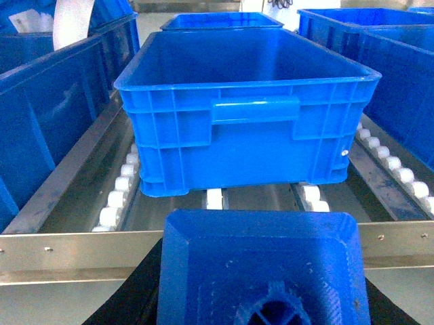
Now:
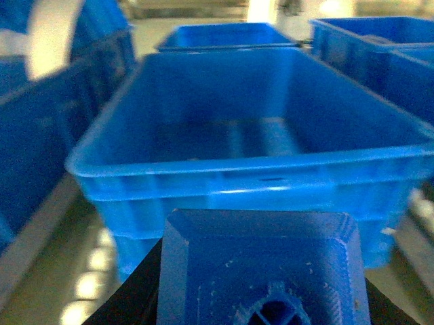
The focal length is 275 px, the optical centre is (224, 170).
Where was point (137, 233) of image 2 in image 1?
[160, 143]
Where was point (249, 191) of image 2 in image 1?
[239, 104]
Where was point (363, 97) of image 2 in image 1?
[330, 56]
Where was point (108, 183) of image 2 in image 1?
[141, 98]
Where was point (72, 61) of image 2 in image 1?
[89, 36]
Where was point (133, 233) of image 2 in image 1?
[155, 144]
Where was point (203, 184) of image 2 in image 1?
[207, 100]
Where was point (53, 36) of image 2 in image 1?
[75, 14]
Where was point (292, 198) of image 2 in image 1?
[270, 111]
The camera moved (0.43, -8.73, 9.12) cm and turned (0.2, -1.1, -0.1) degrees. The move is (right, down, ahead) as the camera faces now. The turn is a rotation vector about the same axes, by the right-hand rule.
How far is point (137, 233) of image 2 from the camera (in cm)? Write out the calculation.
In image 1: (160, 143)
Lens distortion: small
Without the rotation = (160, 143) rotated by (-0.2, 1.1, 0.1) degrees = (166, 144)
Disparity in y = 144 - 233 = -89 px
Pixels from centre = 144 - 170 = -26 px
Depth = (focal length * move down - pixels from centre * move ahead) / disparity = (275 * (-8.73) - (-26) * 9.12) / (-89) = (-2400.75 - (-237.12)) / (-89) = -2163.63 / (-89) = 24.3 cm
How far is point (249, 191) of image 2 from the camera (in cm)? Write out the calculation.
In image 1: (239, 104)
Lens distortion: small
Without the rotation = (239, 104) rotated by (-0.2, 1.1, 0.1) degrees = (244, 105)
Disparity in y = 105 - 191 = -86 px
Pixels from centre = 105 - 170 = -65 px
Depth = (focal length * move down - pixels from centre * move ahead) / disparity = (275 * (-8.73) - (-65) * 9.12) / (-86) = (-2400.75 - (-592.8)) / (-86) = -1807.95 / (-86) = 21.0 cm
